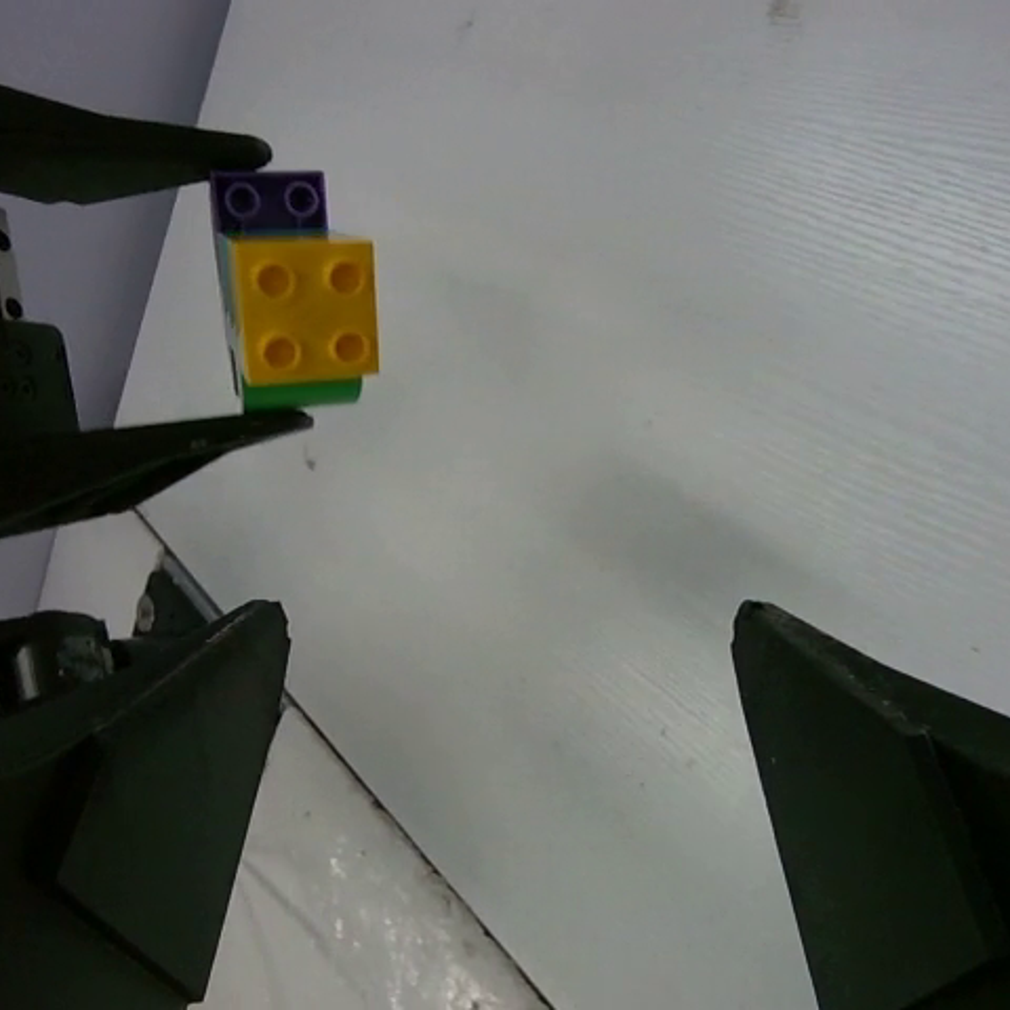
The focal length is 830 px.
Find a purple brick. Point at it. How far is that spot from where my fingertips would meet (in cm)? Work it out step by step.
Where the fingertips would meet: at (506, 617), depth ~ 14.9 cm
Purple brick: at (253, 200), depth ~ 22.2 cm
Ahead = object depth - fingertip depth = 22.2 - 14.9 = 7.3 cm
Right of the fingertips ~ -6.8 cm
Down from the fingertips ~ -10.2 cm
Straight-line distance = sqrt(ahead**2 + right**2 + down**2) = sqrt(7.3**2 + (-6.8)**2 + (-10.2)**2) = 14.3 cm
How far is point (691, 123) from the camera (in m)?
0.363
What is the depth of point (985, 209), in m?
0.284
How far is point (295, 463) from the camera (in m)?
0.543
